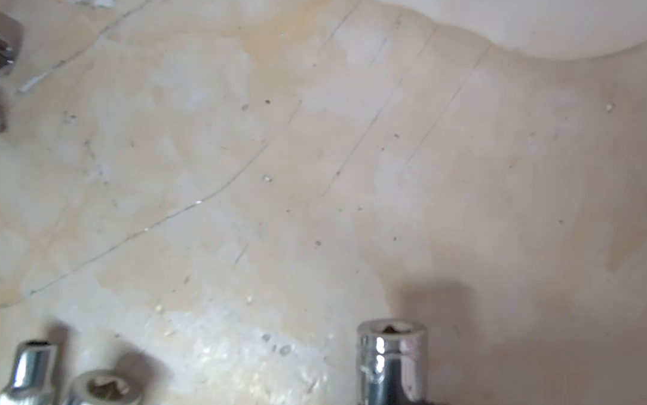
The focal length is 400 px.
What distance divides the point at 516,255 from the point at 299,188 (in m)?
0.064

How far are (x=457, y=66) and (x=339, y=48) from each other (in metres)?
0.034

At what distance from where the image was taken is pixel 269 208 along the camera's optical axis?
0.396 feet

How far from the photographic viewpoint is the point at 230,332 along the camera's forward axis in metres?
0.121

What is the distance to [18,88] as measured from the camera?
5.61 inches

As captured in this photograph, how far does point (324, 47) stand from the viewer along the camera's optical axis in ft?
0.392

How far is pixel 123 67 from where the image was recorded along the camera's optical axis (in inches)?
5.29

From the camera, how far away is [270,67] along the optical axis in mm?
123

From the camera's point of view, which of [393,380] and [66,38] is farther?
[66,38]

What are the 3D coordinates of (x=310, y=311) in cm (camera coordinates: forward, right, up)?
(11.6, -0.3, -2.9)

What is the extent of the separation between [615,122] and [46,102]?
0.552ft

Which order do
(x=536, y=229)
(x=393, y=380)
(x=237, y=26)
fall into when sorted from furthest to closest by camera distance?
1. (x=237, y=26)
2. (x=536, y=229)
3. (x=393, y=380)

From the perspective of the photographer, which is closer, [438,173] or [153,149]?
[438,173]

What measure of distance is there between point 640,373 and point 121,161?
15.8 cm

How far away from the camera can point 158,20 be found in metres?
0.132

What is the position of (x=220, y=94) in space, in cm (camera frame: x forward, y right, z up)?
(12.6, -2.9, 3.0)

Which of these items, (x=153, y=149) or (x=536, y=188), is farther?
(x=153, y=149)

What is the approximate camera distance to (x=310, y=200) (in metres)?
0.118

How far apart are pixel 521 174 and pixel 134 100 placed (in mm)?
116

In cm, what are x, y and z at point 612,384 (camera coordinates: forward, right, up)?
(9.5, 7.7, -4.5)

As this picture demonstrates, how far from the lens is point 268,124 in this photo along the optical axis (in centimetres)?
12.2

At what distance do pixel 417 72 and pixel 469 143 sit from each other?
2.4 cm

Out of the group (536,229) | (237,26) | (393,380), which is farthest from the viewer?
(237,26)
